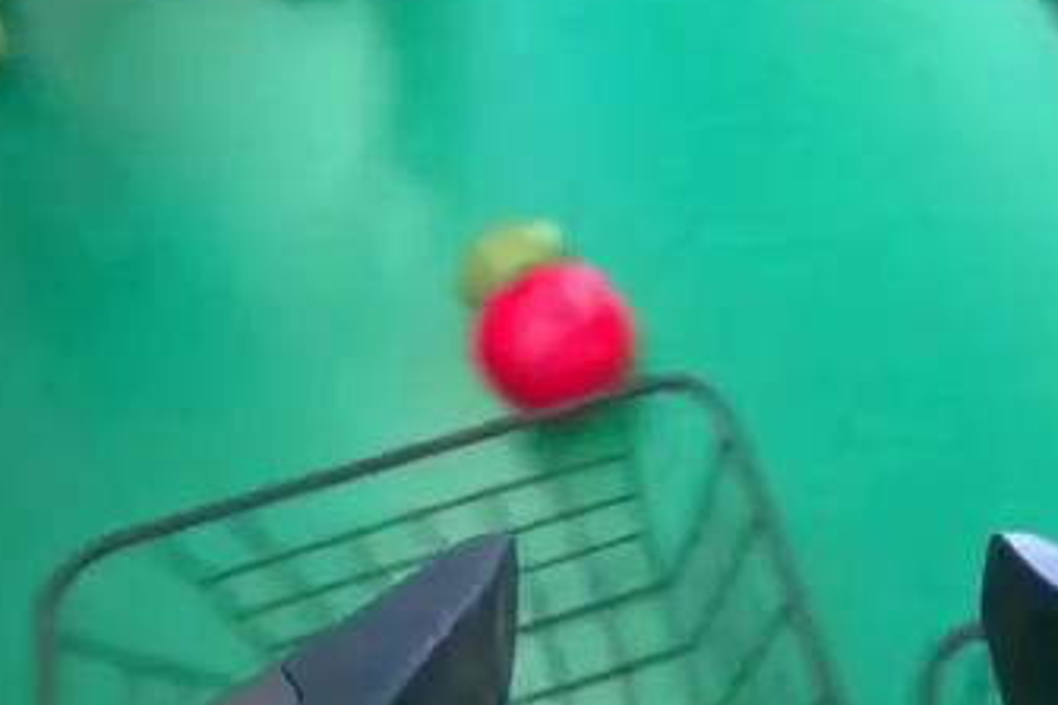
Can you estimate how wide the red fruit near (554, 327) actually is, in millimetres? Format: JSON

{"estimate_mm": 63}

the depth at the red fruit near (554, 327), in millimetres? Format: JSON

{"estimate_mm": 413}

